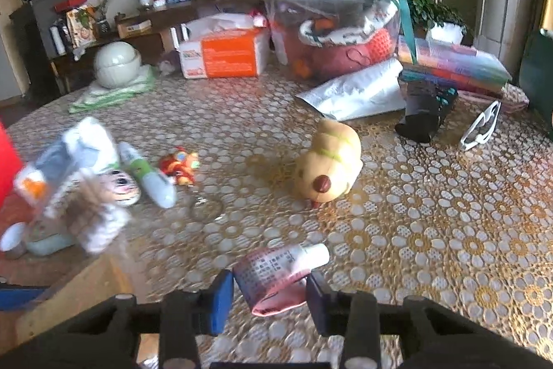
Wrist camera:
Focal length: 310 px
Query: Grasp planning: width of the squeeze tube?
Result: 3.0 cm
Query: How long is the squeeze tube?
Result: 4.7 cm
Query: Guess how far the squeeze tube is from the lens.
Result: 13.8 cm
